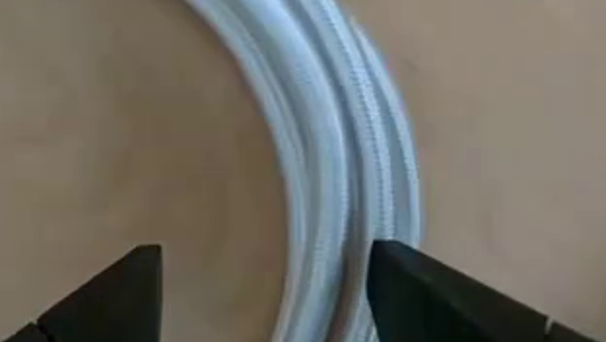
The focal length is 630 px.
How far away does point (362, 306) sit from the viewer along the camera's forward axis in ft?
0.404

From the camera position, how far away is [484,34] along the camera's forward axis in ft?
0.406

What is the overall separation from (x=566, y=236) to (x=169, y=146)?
85 mm

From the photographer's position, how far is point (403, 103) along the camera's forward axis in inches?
4.70

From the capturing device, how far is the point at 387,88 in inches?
4.60

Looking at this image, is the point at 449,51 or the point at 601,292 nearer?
the point at 449,51

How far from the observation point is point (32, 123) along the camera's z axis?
4.49 inches

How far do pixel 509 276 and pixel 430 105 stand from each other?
0.042m

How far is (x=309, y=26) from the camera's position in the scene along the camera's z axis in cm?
11.0

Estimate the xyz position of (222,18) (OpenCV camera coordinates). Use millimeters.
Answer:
(-15, -27, 112)

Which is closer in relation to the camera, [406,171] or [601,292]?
[406,171]

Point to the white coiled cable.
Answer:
(338, 136)

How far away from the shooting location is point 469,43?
0.123m

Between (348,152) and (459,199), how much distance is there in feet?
0.092

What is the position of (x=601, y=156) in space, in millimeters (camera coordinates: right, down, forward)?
(60, -3, 138)

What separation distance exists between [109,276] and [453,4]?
7.9 centimetres

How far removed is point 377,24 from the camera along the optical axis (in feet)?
0.385
